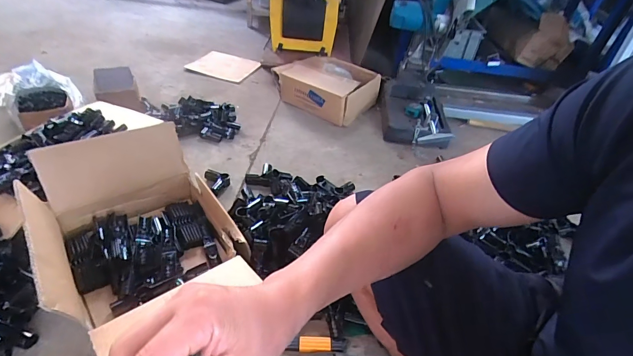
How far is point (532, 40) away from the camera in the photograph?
1928 millimetres

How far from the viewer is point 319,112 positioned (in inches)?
55.78

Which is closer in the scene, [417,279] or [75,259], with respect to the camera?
[417,279]

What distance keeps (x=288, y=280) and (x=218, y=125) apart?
3.606ft

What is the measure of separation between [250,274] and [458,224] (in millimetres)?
467

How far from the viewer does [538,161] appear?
1.029 ft

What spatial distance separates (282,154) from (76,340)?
77.5cm

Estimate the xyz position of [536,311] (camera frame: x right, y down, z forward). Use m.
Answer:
(0.282, 0.171, 0.454)

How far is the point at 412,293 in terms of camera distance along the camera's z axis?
0.452 metres

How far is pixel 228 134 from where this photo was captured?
4.255ft

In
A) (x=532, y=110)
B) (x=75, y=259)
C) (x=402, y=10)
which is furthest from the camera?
(x=532, y=110)

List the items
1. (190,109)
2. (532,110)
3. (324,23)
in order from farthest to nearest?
1. (532,110)
2. (324,23)
3. (190,109)

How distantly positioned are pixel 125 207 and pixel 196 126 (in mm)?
507

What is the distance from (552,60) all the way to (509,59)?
282mm

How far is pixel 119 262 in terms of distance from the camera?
0.759m

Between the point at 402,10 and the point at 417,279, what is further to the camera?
the point at 402,10

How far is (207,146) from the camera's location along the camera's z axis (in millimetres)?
1269

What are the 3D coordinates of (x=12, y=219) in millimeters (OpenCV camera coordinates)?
(-667, 92, 770)

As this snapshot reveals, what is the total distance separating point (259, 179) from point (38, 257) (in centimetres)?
61.7

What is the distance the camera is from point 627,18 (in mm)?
1983

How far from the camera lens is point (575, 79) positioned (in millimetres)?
2061

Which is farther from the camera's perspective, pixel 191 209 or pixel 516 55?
pixel 516 55

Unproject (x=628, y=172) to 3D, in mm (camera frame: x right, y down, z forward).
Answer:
(214, -3, 246)
